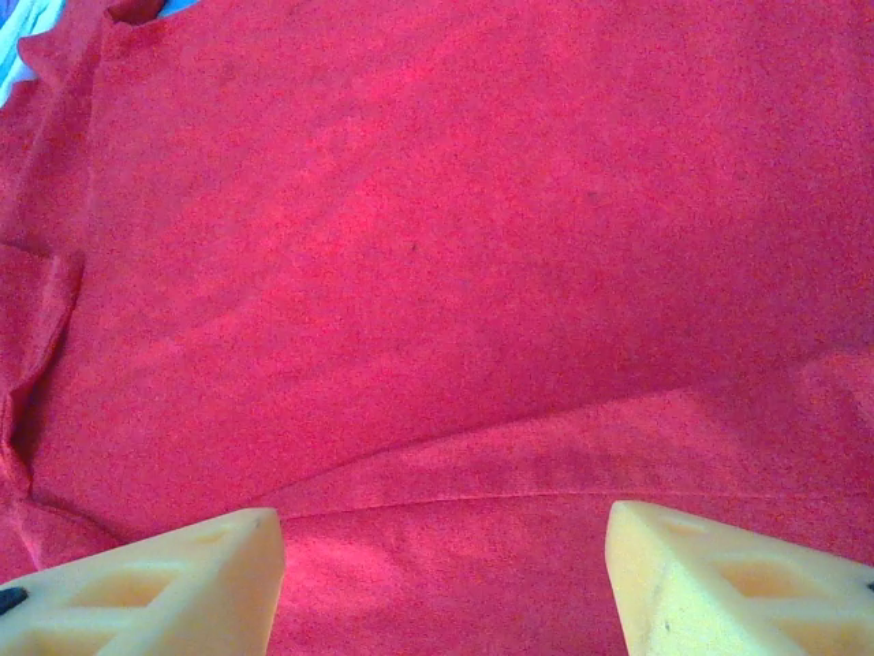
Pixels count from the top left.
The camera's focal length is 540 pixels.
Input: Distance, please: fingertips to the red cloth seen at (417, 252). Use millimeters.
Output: ~113 mm
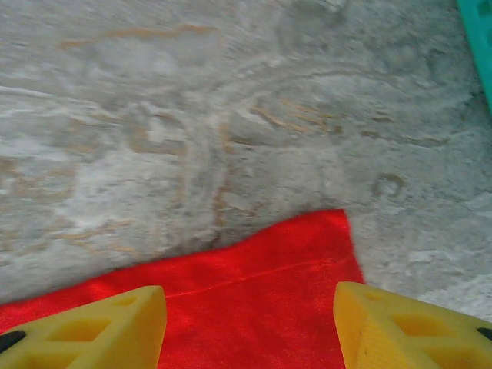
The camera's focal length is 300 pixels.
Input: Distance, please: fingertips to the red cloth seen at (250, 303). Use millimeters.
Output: ~43 mm
